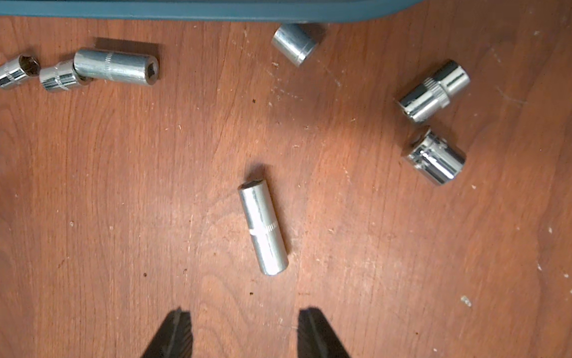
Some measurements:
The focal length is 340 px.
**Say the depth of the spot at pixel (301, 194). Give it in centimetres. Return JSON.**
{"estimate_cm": 19.4}

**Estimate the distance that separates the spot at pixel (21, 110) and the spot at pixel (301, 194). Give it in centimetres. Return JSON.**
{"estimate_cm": 19.6}

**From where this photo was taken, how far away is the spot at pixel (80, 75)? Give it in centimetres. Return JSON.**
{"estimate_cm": 18.6}

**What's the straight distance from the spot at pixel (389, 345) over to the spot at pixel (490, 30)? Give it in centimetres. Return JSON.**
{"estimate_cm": 16.2}

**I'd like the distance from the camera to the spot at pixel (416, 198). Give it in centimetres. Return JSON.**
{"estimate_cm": 18.5}

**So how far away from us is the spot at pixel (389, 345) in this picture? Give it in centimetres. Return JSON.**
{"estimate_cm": 20.8}

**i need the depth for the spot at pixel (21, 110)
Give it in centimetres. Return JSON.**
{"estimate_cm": 21.0}

